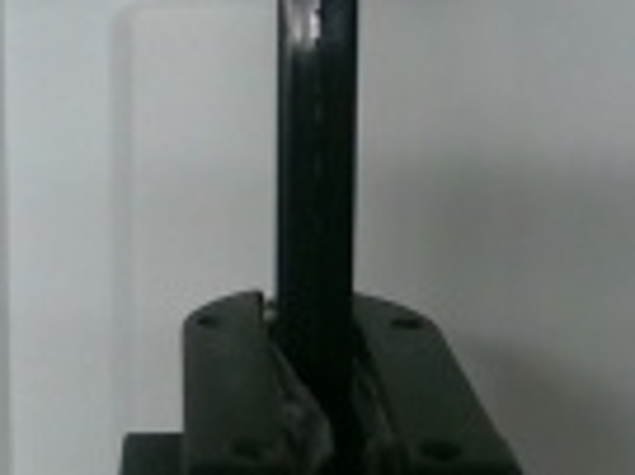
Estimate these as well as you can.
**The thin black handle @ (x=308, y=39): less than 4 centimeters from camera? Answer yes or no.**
No

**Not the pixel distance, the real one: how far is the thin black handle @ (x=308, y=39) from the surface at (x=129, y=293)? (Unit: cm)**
9.7

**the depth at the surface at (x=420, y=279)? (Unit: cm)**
16.2

